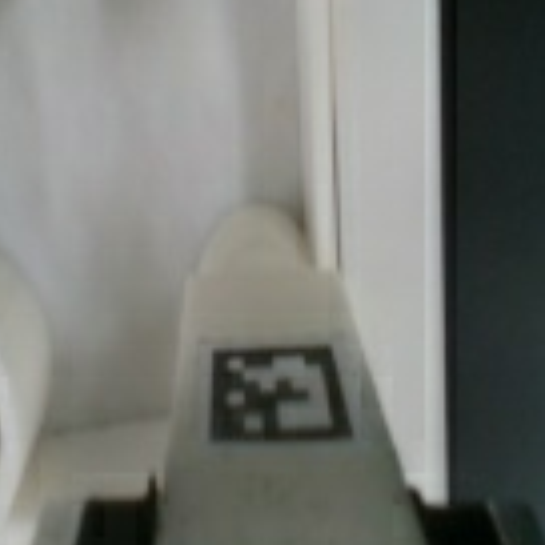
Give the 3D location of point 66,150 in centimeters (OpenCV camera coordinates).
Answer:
(-5.1, -1.7, 15.3)

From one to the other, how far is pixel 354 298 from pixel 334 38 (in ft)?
0.102

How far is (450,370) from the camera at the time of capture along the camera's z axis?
17.0cm

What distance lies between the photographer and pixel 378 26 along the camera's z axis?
0.415 feet

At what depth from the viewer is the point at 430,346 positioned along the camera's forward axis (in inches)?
5.41

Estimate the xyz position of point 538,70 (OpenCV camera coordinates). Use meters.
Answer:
(0.066, -0.028, 0.159)

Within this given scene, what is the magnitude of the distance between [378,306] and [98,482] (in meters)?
0.071

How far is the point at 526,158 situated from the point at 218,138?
7.7 cm

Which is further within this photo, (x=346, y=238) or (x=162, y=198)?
(x=162, y=198)

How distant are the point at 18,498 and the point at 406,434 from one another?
90 mm

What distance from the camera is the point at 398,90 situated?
129 mm

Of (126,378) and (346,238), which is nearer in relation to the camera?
(346,238)

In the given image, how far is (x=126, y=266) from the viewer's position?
0.520ft

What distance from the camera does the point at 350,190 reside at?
0.131m

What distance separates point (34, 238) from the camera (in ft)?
0.510

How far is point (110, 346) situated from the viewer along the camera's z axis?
161 millimetres

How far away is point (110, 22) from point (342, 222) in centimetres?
6.2

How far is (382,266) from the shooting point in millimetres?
134

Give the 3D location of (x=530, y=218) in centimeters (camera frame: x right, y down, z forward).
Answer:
(6.6, -0.8, 16.5)

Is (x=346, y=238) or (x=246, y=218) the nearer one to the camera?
(x=346, y=238)

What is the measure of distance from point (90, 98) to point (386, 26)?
7.2 centimetres
